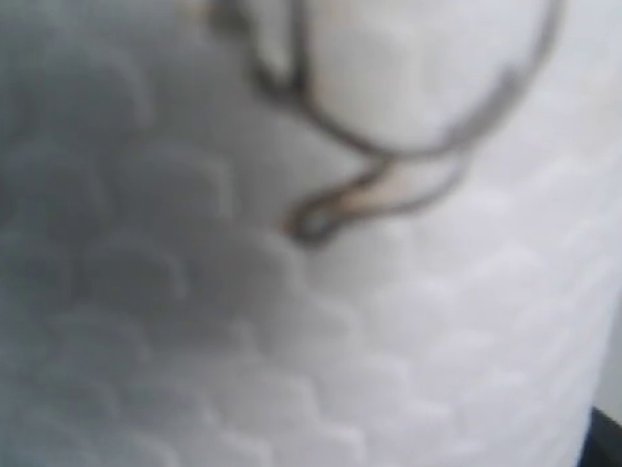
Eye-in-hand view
Operator: Pixel (348, 263): more than 0.1 m from the lens or not? Write 1 for yes and 0 for no.
Robot: 0
Operator: How far from the camera would you say the embossed paper seen at (274, 273) is? Measure in metres.
Robot: about 0.05 m
Operator: camera to pixel (334, 435) distance pls
Measure in metres.
Robot: about 0.06 m
Operator: What's the camera depth reading for pixel (181, 290)? Measure in metres.
Robot: about 0.05 m
